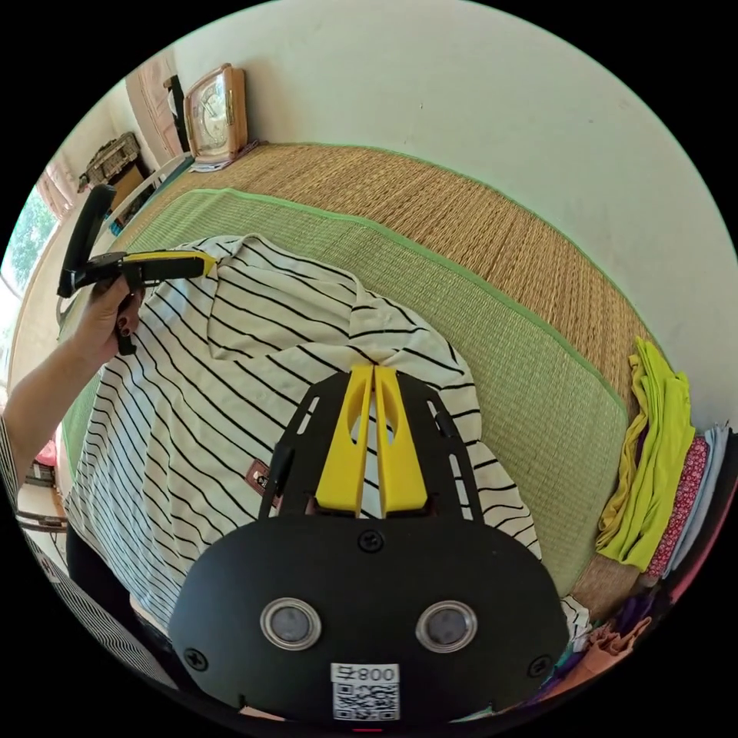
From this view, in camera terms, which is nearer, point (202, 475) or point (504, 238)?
point (202, 475)

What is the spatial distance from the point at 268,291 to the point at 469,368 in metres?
0.205

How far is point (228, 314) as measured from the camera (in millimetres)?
193

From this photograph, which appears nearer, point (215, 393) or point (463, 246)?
point (215, 393)

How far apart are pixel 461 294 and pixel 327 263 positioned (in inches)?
5.59

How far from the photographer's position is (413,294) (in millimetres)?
199

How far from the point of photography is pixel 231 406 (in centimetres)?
16.9

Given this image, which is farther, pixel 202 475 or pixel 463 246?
pixel 463 246

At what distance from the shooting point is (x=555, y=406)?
17.1 cm

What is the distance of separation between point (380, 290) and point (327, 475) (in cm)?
17.7

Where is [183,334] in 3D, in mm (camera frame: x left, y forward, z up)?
(217, 189, 46)

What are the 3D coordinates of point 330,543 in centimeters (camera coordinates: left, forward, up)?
(1.0, 4.3, -4.2)

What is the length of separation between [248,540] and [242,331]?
0.192 m

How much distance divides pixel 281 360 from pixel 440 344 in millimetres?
136

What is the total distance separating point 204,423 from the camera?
165 millimetres

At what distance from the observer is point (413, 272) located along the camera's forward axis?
20.4cm

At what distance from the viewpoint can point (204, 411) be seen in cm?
16.8

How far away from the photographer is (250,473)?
6.22 inches

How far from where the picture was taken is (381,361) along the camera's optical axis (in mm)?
175

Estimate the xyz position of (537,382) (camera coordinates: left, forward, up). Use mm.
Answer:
(-165, 176, -8)

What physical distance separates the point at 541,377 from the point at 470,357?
0.083 m
